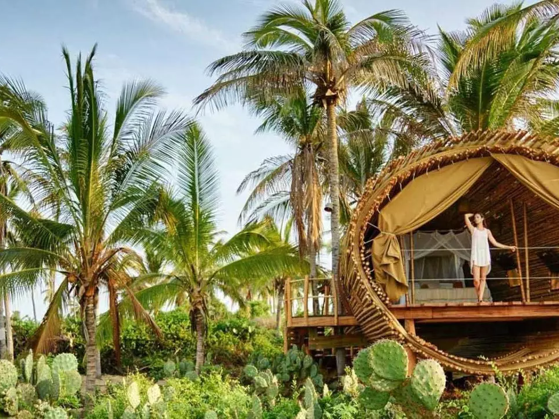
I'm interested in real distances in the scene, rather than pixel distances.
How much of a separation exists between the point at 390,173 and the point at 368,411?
450 centimetres

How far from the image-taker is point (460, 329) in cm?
1538

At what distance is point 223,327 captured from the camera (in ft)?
75.2

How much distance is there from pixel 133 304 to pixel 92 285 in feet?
4.22

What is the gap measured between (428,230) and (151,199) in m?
5.89

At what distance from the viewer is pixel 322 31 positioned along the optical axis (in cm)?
1633

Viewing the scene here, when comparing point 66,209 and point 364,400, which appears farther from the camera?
point 66,209

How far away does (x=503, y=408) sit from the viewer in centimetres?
788

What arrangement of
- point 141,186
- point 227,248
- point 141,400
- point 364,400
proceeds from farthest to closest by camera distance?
point 227,248, point 141,186, point 141,400, point 364,400

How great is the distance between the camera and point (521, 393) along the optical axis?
10.7 metres

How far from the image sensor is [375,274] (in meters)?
12.6

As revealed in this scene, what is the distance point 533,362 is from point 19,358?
9142 millimetres

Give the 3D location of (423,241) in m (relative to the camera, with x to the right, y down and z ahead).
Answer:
(2.82, 0.62, 15.04)

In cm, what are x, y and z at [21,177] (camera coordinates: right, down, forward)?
(-726, -91, 2142)

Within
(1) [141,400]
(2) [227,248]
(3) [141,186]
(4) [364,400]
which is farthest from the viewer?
(2) [227,248]

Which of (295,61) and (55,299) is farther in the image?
(295,61)

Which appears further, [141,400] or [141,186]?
[141,186]

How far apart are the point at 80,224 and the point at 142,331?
29.5 feet

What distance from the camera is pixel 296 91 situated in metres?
16.9

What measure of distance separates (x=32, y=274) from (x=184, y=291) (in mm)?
4858

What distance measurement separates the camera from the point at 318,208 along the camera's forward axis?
59.8ft

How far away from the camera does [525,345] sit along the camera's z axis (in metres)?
14.0

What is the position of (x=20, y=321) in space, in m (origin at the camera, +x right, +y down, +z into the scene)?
(-8.17, 3.53, 23.94)
